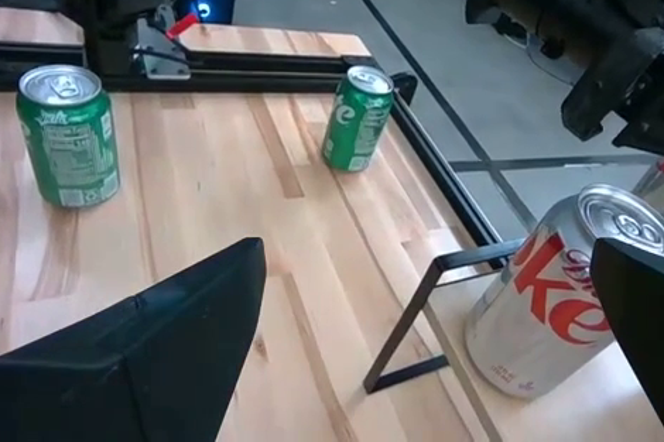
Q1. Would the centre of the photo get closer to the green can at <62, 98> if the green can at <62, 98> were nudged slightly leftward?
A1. no

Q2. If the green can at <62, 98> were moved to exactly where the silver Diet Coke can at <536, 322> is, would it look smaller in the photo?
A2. no

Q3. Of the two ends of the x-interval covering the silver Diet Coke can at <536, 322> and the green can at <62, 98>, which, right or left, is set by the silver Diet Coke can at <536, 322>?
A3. right

